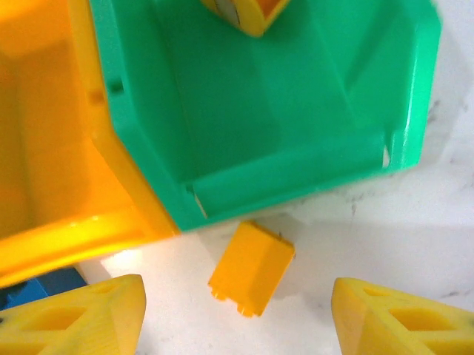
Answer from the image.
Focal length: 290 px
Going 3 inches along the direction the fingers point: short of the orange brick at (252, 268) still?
no

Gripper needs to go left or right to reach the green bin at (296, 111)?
right

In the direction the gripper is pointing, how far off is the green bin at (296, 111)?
11.2 centimetres

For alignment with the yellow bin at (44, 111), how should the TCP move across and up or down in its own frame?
left by 14.2 centimetres / up by 2.9 centimetres

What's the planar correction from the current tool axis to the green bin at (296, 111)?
right by 3.5 centimetres / up by 3.5 centimetres

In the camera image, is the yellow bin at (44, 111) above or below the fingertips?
above

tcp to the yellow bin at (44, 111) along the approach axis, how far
14.1 centimetres

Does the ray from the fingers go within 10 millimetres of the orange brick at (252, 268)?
no

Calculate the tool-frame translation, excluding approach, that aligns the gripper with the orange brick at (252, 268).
right by 0.7 centimetres / down by 3.1 centimetres

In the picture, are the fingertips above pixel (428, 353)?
yes

